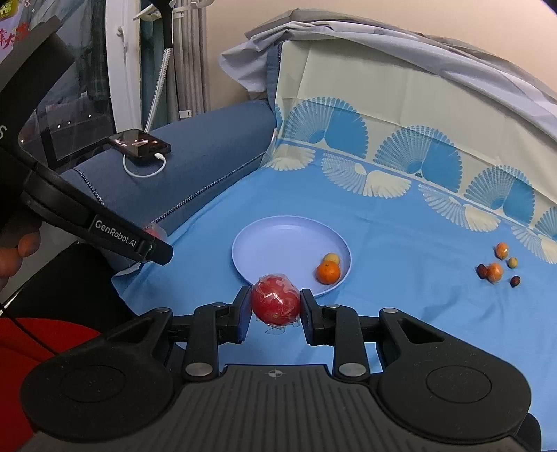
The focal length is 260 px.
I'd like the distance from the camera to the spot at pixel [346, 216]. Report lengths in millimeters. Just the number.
560

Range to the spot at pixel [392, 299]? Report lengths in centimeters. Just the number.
37.8

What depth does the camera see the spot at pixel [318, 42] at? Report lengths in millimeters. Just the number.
630

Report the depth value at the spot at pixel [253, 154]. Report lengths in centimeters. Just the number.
71.0

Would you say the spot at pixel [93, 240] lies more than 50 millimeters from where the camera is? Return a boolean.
True

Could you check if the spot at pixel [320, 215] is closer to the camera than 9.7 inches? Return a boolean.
False

